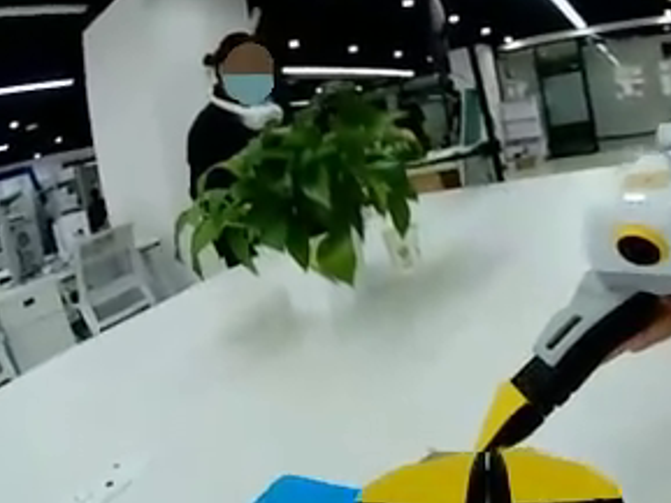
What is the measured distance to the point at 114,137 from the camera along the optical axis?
3403 millimetres

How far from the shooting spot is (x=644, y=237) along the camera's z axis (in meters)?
0.188

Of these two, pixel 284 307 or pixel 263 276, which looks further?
pixel 263 276

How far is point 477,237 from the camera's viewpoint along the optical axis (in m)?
1.013

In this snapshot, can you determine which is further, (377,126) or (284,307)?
(284,307)

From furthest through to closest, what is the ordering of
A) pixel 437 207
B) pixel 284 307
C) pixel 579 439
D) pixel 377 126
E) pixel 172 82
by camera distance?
1. pixel 172 82
2. pixel 437 207
3. pixel 284 307
4. pixel 377 126
5. pixel 579 439

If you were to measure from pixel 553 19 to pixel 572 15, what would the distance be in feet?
0.891

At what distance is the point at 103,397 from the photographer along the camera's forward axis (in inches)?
25.65

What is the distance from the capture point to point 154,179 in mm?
3181

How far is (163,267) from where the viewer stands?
309.2 centimetres

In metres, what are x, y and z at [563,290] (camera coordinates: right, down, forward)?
(0.298, 0.055, 0.596)

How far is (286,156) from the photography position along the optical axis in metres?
0.704

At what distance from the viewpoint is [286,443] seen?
43.7 centimetres

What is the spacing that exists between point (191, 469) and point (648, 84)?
227.32 inches

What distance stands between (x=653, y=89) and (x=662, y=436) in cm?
562.3

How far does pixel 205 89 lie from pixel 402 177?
3090 millimetres

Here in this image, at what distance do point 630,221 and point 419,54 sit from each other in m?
5.703

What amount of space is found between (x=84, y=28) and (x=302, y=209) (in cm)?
419.3

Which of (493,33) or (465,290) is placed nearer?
(465,290)

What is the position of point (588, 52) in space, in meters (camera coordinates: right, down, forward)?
(2.792, -2.338, 4.743)

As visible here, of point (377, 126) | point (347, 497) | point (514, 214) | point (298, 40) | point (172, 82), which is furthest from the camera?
point (298, 40)

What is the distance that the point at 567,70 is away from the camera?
485.6 centimetres

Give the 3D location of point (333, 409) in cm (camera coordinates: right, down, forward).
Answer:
(-0.8, 15.8, 48.1)
